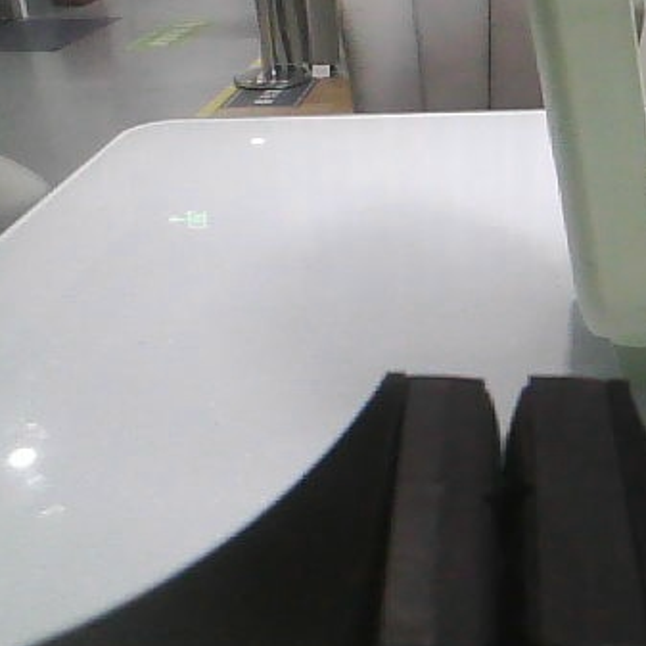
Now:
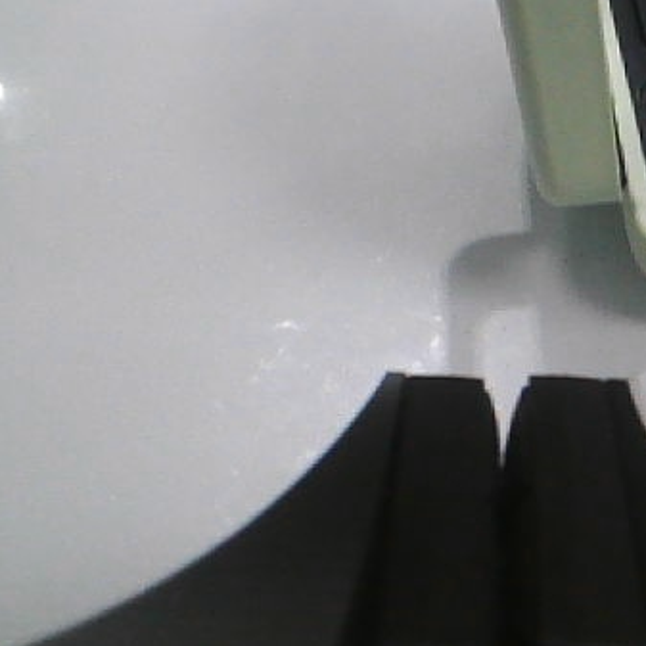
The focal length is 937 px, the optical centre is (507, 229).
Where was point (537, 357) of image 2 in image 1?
hidden
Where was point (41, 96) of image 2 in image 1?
[91, 312]
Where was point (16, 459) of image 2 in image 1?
out of view
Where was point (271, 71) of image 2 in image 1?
[317, 294]
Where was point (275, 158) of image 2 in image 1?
[313, 360]
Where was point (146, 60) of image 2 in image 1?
[198, 285]
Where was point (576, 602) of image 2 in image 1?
on the gripper
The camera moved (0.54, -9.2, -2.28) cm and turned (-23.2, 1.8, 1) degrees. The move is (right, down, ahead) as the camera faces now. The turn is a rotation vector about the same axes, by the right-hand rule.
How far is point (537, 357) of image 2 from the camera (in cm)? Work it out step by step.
Same point in image 1: hidden, so can't triangulate
Estimated depth ≈ 41.4 cm
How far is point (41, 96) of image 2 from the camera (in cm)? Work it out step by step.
Same point in image 1: (91, 312)
Lens distortion: small
With the camera's turn undone = (91, 312) rotated by (23.2, -1.8, -1) degrees = (33, -71)
Shift in y = -71 - 96 = -167 px
Pixels from centre = -71 - 229 = -300 px
Depth = (focal length · move down - pixels from centre · move ahead) / shift = (937 · (-9.2) - (-300) · (-2.28)) / (-167) = (-8620.4 - 684) / (-167) = -9304.4 / (-167) = 55.7 cm
